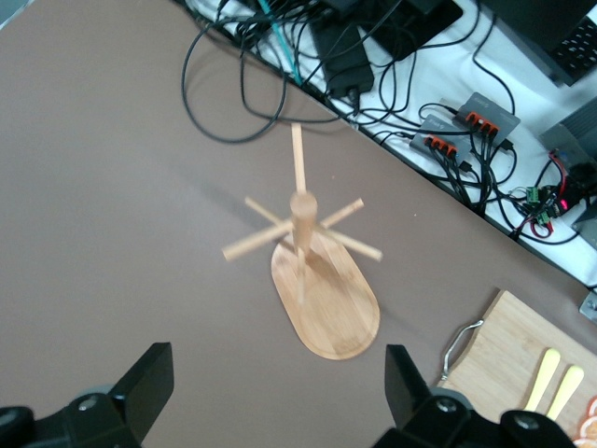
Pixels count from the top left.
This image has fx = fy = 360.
how far between the spot at pixel <317, 241> and the stand near <322, 293>
Roughly is fine.
Answer: 85 millimetres or so.
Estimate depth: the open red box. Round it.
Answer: I don't see the open red box anywhere in the frame.
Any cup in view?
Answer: No
